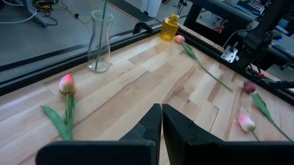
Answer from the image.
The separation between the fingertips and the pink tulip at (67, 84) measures 10.1 inches.
